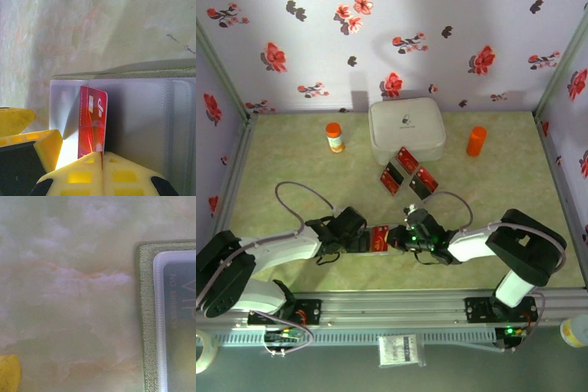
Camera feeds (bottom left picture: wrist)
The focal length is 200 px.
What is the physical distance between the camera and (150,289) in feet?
0.31

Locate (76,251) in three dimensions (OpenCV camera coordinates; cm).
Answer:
(-1.0, -2.0, 9.4)

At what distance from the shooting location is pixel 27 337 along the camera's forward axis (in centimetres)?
9.8

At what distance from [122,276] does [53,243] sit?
3.6 centimetres

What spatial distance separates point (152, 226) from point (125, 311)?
0.04 meters

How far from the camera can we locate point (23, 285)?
0.315ft

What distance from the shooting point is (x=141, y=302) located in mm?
96

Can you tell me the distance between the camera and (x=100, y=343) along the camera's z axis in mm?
98

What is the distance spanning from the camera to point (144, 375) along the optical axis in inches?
3.89

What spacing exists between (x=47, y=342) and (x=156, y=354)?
53 millimetres

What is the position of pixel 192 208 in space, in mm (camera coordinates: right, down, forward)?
(45, -41, 92)

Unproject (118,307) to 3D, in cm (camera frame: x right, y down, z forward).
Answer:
(1.0, 0.6, 9.6)

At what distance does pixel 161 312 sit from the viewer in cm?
9.6

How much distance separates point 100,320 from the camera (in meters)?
0.10

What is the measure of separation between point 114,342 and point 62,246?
0.169 ft

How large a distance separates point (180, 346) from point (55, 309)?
0.06 m

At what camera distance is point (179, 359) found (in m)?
0.10

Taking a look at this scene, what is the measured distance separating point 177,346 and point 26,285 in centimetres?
7.8
